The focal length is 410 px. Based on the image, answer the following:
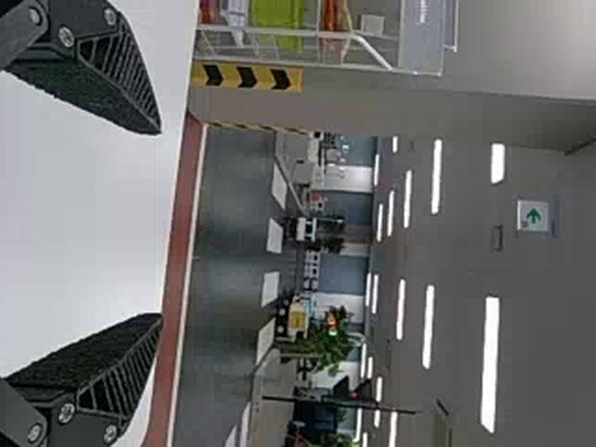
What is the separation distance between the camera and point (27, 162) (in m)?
0.30

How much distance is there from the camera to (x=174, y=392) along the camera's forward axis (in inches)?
115.70

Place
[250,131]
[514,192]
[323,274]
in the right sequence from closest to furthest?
1. [514,192]
2. [250,131]
3. [323,274]

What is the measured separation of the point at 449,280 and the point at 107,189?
5581 millimetres

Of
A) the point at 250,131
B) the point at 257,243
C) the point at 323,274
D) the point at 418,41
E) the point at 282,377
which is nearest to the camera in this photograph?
the point at 418,41

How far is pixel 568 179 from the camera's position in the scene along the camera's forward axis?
2.81m

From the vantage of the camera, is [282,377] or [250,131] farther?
[282,377]

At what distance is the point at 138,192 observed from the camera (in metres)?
0.47

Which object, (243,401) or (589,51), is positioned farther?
(243,401)

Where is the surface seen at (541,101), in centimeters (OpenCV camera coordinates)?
(133.0, -66.8, 213.3)

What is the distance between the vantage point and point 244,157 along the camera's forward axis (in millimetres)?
4586

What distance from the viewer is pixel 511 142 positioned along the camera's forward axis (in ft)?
9.10

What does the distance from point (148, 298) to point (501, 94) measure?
2187 millimetres

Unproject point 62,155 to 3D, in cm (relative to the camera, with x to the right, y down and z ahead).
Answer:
(-19.3, -5.6, 33.8)

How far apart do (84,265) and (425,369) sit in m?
6.68

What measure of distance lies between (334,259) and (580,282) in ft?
25.68

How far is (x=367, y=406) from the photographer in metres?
6.13

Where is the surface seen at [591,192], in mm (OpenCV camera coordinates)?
(1923, -201, 2539)

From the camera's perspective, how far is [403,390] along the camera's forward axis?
7618 millimetres

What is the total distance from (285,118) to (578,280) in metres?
2.25

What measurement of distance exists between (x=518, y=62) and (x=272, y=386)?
22.860ft

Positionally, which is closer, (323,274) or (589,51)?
(589,51)

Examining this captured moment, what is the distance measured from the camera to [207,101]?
102.79 inches
